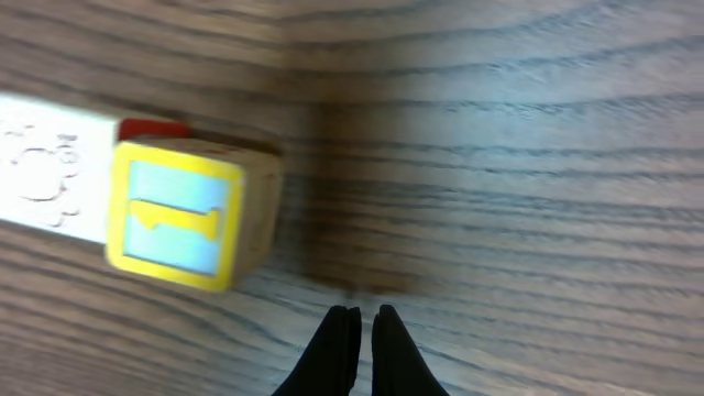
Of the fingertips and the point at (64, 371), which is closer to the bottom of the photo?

The point at (64, 371).

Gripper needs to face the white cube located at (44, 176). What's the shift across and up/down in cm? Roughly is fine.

Left by 7 cm and up by 4 cm.

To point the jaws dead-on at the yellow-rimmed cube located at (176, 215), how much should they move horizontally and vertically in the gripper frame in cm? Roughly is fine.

Left by 4 cm and up by 3 cm.

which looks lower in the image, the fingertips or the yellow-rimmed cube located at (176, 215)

The fingertips.

